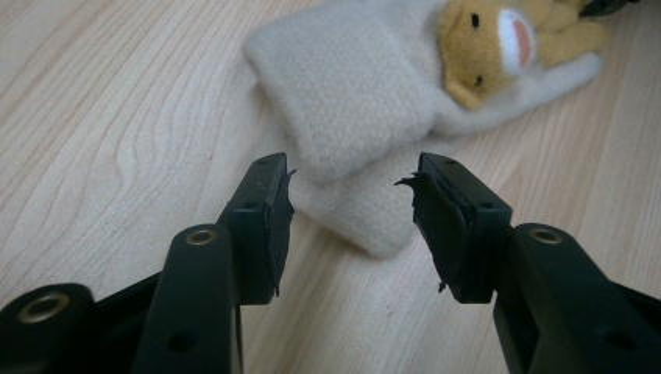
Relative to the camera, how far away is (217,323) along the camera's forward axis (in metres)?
0.05

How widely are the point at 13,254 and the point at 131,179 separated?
0.157 ft

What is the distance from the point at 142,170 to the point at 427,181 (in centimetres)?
11.5

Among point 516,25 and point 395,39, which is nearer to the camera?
point 516,25

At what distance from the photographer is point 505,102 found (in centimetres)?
15.9

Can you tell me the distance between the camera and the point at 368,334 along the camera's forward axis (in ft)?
0.45

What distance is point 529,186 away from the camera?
0.546 ft

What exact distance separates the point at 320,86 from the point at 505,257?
0.311 feet

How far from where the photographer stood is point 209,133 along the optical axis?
0.15m

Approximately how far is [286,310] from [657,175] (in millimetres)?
206

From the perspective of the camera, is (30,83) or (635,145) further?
(635,145)

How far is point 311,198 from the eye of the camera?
0.431 ft

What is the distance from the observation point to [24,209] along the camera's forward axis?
0.426 ft

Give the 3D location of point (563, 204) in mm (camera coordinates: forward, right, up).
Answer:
(167, 115, -9)

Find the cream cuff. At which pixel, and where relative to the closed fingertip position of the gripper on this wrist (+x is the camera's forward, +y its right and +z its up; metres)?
[343, 117], offset (0.027, 0.000, 0.023)

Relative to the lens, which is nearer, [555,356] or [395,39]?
[555,356]

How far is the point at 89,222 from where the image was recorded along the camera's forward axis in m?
0.13

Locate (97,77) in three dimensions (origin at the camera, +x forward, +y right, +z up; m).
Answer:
(0.149, -0.103, 0.049)
